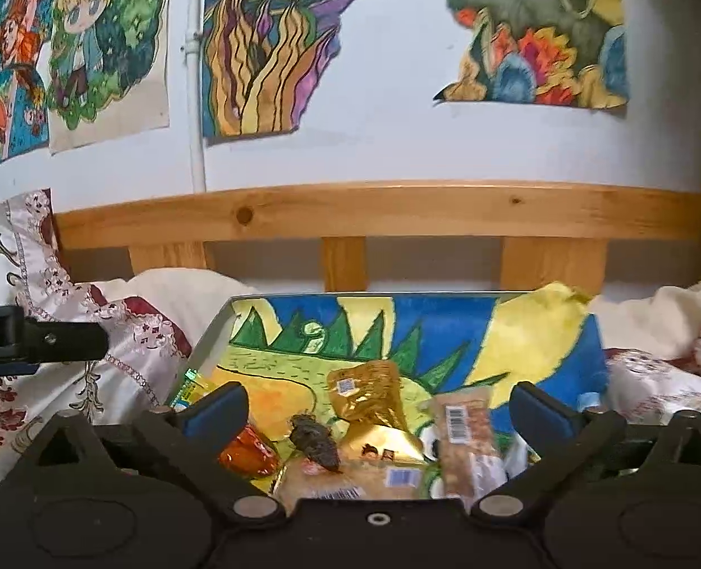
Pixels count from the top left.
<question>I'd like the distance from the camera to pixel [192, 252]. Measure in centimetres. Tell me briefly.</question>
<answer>Looks like 46.7 cm.</answer>
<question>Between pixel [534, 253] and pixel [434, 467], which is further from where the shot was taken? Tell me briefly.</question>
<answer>My answer is pixel [534, 253].</answer>
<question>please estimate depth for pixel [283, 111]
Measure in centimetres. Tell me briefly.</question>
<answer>About 46.1 cm.</answer>
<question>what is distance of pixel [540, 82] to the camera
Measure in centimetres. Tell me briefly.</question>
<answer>About 39.8 cm.</answer>
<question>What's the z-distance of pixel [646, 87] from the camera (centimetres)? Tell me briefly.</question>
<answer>36.6 cm, roughly.</answer>
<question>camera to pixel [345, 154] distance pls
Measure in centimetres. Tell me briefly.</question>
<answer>That's 46.6 cm.</answer>
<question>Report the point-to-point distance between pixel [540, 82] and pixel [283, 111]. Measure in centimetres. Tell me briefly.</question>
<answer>I'd say 29.8 cm.</answer>
